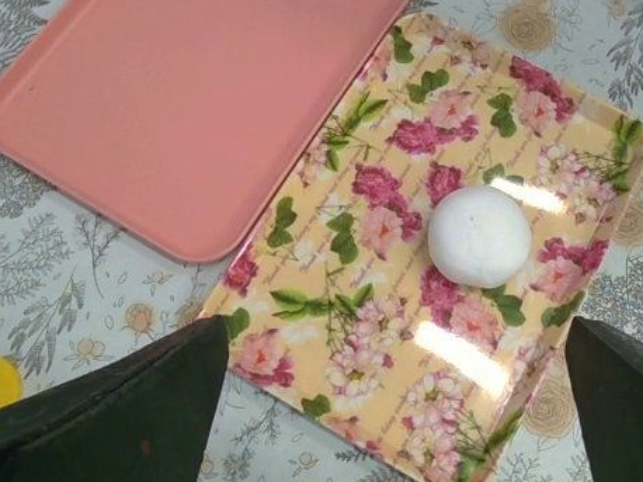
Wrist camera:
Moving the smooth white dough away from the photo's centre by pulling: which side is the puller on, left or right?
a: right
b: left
a: right
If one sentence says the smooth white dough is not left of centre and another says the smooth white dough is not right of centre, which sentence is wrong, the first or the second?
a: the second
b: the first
a: the second
